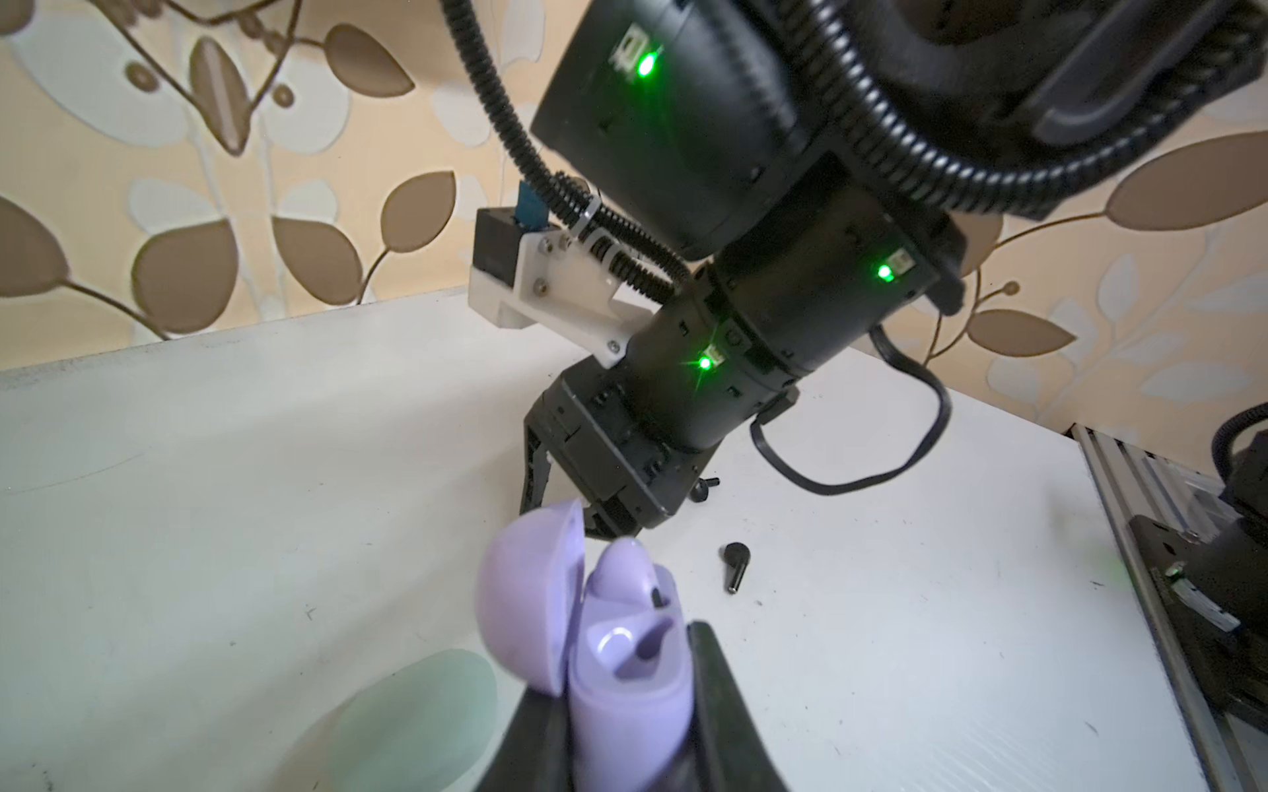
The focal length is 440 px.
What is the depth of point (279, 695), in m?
0.19
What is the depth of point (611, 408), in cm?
17.2
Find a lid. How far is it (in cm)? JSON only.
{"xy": [532, 603], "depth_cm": 6.8}
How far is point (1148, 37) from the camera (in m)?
0.09
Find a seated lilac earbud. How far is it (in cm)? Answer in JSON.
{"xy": [620, 569], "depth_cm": 8.9}
